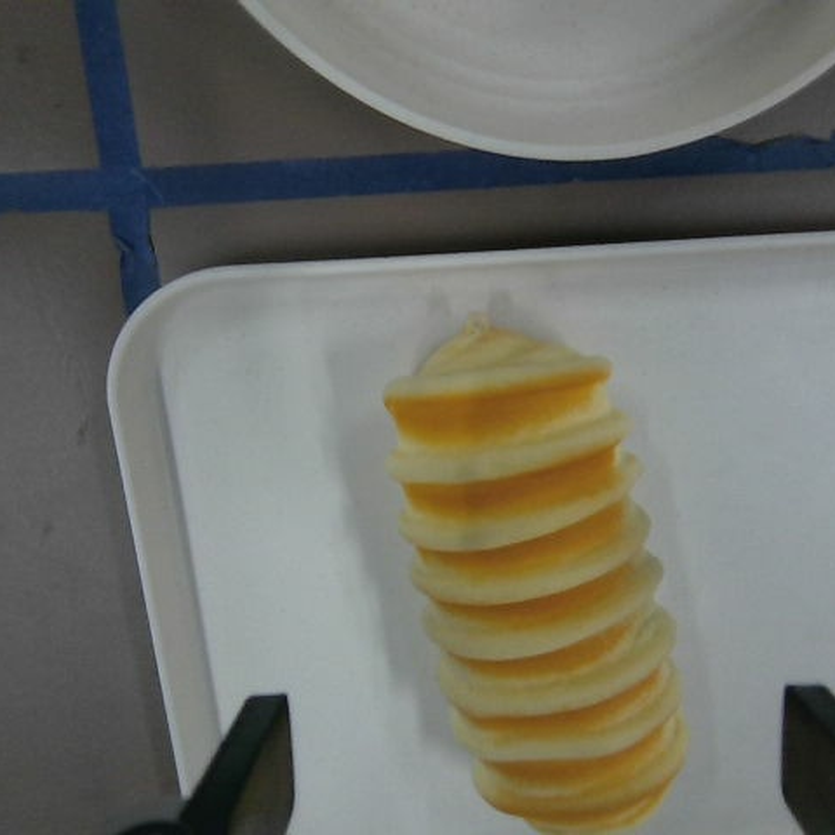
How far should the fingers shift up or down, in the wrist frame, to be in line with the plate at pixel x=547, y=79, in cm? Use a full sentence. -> Seen from the wrist camera, the plate at pixel x=547, y=79 sits off the gripper axis vertically, at 13.7 centimetres up.
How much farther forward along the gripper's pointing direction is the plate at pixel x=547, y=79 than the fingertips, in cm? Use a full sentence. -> Measured along the approach axis, the fingertips are short of the plate at pixel x=547, y=79 by 5.7 centimetres.
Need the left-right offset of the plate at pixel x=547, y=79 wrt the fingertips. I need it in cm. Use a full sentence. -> The lateral shift required before the jaws line up with the plate at pixel x=547, y=79 is 0.7 centimetres right.
